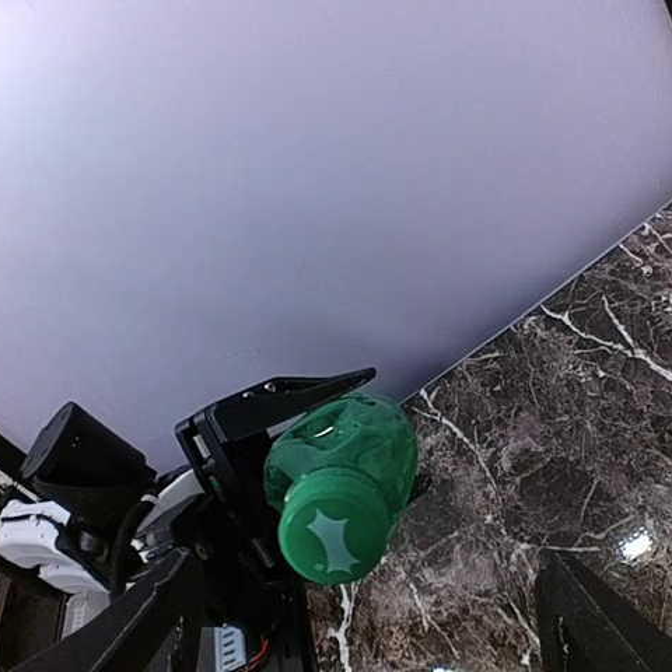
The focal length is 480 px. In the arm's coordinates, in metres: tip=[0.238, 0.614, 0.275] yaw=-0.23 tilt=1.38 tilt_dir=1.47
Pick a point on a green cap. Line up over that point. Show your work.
Green cap: pixel (331, 538)
Spot straight below the gripper: below the image
Gap right in the image ≈ -0.016 m
Gap up in the image ≈ 0.018 m
Image right, in the arm's axes = (cos(yaw), sin(yaw)) = (cos(-0.23), sin(-0.23)) = (0.974, -0.228)
Image up, in the arm's axes = (-sin(yaw), cos(yaw)) = (0.228, 0.974)
Move = gap right · image right + gap up · image up = -0.016 · (0.974, -0.228) + 0.018 · (0.228, 0.974) = (-0.011, 0.021) m
New position = tip + move = (0.238, 0.614) + (-0.011, 0.021) = (0.227, 0.635) m
Distance to move = √((-0.011)² + 0.021²) = 0.024 m
Lined up before the move (within 0.02 m)? 0.024 ≥ 0.02, so no
